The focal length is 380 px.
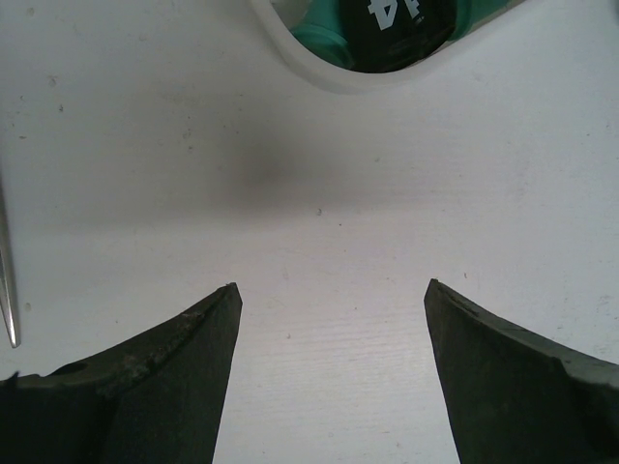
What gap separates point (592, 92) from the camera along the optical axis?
0.753 feet

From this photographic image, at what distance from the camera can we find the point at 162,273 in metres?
0.217

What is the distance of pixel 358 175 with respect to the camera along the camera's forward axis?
221 millimetres

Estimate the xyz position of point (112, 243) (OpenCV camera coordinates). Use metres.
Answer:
(-0.111, 0.005, 0.212)

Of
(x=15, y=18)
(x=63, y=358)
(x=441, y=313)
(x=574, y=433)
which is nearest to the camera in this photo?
(x=574, y=433)

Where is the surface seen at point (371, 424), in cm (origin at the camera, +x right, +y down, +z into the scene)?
(4.0, 12.4, 24.4)

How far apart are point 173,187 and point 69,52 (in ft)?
0.284

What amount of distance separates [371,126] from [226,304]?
141 mm

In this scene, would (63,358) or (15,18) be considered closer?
(15,18)

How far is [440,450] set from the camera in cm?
25.2

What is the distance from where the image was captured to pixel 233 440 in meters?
0.236

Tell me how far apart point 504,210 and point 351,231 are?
3.83 inches

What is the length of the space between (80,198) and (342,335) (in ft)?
0.559

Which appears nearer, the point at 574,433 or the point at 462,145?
the point at 574,433

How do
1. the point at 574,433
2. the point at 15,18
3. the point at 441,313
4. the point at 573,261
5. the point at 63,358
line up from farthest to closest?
the point at 573,261
the point at 63,358
the point at 15,18
the point at 441,313
the point at 574,433

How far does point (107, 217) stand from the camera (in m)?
0.210

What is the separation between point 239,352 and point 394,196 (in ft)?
0.432

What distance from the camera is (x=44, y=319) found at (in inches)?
8.42

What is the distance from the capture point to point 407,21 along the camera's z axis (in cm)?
16.4

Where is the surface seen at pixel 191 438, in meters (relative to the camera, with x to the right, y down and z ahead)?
(-0.030, 0.051, 0.093)

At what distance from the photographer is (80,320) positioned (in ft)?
0.709

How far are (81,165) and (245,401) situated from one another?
16.7cm
